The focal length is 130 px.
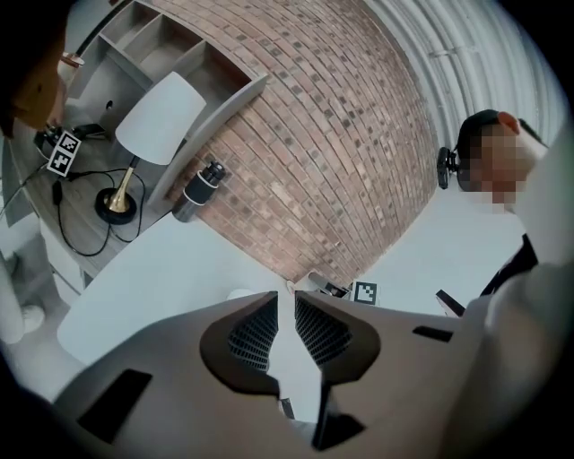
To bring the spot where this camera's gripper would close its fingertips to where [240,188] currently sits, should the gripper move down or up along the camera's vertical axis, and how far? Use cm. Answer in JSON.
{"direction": "up", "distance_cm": 22.2}

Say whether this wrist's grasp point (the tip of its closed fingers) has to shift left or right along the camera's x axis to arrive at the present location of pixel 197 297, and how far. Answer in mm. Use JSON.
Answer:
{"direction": "left", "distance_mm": 237}

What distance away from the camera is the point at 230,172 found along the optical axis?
516 millimetres

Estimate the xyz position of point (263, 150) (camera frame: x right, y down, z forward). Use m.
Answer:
(-0.089, -0.320, 0.509)

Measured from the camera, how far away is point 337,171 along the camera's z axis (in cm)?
62.3

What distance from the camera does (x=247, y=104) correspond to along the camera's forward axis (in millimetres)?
412

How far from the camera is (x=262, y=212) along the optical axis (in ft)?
2.047

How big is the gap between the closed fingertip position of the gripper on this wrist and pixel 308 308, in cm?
2.5

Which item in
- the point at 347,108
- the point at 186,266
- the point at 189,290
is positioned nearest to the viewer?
the point at 189,290

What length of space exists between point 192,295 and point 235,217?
38.5cm

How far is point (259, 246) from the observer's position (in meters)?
0.698

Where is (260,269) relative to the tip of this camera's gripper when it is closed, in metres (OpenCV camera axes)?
(-0.137, 0.168, 0.589)

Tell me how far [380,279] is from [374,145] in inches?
38.89

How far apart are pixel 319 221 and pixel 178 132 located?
683mm

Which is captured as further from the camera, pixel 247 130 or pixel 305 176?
pixel 305 176

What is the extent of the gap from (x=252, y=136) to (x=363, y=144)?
0.558 metres

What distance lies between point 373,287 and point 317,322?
0.284 m

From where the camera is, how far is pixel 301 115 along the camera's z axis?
1.562ft

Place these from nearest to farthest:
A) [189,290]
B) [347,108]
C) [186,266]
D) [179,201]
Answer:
1. [189,290]
2. [186,266]
3. [179,201]
4. [347,108]

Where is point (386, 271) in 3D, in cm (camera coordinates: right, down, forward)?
(84.1, 36.1, 94.9)

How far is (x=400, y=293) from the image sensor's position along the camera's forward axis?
0.782m

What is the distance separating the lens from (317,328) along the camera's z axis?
2.94 inches

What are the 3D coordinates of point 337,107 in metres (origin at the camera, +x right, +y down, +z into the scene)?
(0.245, -0.563, 0.483)

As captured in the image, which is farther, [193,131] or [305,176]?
[305,176]

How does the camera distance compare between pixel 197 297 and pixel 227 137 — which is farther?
pixel 227 137

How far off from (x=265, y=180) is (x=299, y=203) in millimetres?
193

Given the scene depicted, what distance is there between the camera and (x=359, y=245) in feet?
2.914
